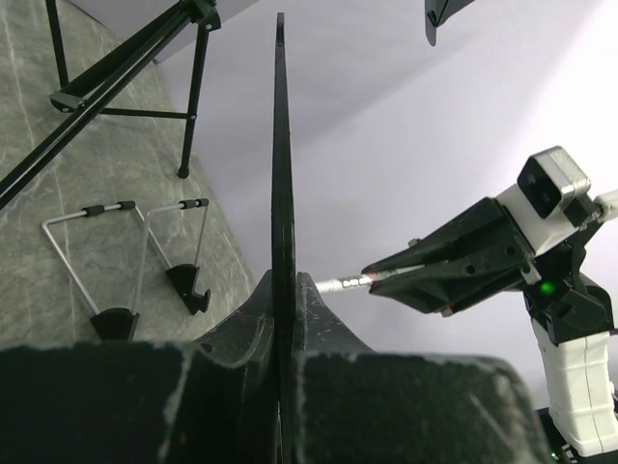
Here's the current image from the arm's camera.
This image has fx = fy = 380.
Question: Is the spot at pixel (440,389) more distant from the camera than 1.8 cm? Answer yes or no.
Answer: yes

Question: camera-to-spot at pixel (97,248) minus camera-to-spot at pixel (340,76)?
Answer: -34.4 cm

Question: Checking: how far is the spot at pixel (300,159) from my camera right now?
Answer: 77.7 cm

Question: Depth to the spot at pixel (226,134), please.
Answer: 79.9 cm

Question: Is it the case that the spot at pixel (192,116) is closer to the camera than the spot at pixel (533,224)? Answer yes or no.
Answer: no

